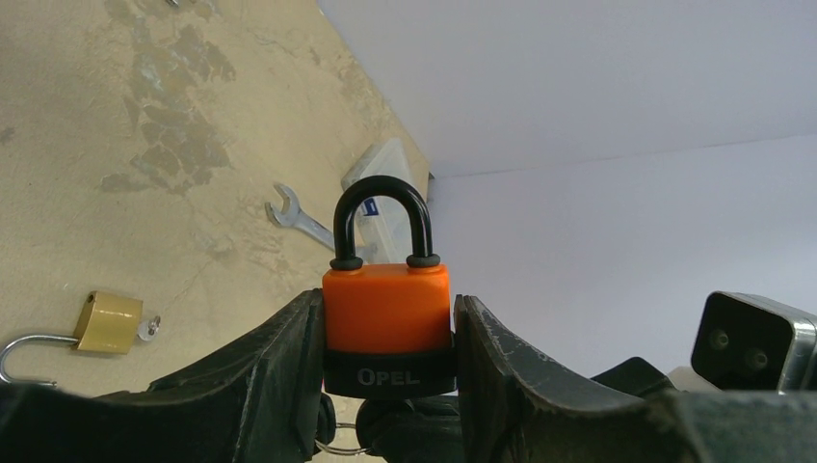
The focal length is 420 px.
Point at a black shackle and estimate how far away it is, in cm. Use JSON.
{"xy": [379, 185], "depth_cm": 13.3}
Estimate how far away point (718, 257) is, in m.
0.68
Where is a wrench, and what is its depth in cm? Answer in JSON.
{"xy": [287, 217], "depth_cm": 44.1}
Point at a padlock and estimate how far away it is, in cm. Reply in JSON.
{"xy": [389, 359], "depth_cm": 12.5}
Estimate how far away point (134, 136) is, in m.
0.30
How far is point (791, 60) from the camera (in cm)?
56.0
